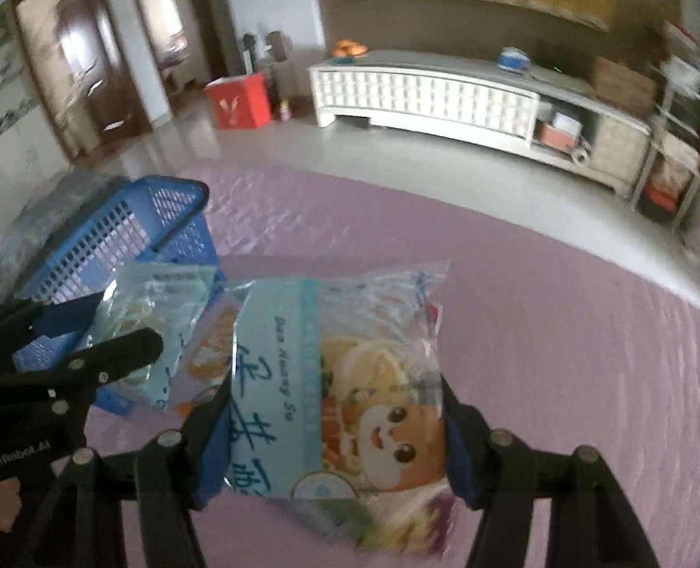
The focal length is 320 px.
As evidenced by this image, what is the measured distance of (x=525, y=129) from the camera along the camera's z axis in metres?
1.169

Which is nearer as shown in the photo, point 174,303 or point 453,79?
point 174,303

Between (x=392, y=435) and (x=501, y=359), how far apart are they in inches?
9.35

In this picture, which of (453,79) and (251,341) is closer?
(251,341)

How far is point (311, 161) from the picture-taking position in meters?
1.431

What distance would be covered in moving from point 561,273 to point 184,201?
1.464ft

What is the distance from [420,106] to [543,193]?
69.6 centimetres

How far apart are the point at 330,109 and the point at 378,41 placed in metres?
0.521

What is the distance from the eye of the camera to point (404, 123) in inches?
56.70

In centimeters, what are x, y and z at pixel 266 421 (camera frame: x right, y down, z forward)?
(-2.3, 3.9, 8.2)

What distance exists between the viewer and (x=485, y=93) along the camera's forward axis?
113.7 cm

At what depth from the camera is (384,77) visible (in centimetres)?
128.9

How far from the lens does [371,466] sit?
0.076m

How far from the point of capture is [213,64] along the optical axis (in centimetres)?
267.1

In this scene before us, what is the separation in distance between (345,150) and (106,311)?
148.5 centimetres

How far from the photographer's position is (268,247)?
0.404 metres

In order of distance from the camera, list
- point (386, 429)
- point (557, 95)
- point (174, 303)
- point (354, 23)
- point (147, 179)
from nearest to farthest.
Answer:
1. point (386, 429)
2. point (174, 303)
3. point (147, 179)
4. point (557, 95)
5. point (354, 23)

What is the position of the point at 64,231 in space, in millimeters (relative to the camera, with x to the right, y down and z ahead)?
(-726, -143, 565)

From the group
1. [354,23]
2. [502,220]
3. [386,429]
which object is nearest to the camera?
[386,429]

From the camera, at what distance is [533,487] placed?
1.94 inches

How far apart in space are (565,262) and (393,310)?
357 millimetres

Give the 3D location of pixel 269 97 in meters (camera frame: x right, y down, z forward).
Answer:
(-0.511, -1.228, 1.790)
